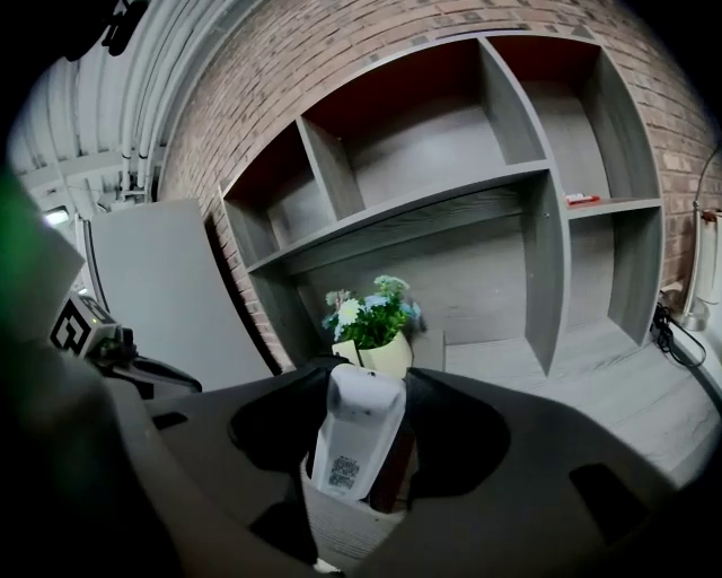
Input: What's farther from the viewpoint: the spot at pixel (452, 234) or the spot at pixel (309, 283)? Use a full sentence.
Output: Comparing the spot at pixel (309, 283) and the spot at pixel (452, 234), the more distant object is the spot at pixel (309, 283).
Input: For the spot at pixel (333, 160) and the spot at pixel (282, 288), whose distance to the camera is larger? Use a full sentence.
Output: Depth comparison of the spot at pixel (333, 160) and the spot at pixel (282, 288): the farther is the spot at pixel (282, 288).
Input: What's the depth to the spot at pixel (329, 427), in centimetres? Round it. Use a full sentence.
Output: In camera coordinates, the spot at pixel (329, 427) has a depth of 9 centimetres.
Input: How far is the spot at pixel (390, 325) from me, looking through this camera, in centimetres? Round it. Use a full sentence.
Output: The camera depth at the spot at pixel (390, 325) is 29 centimetres.
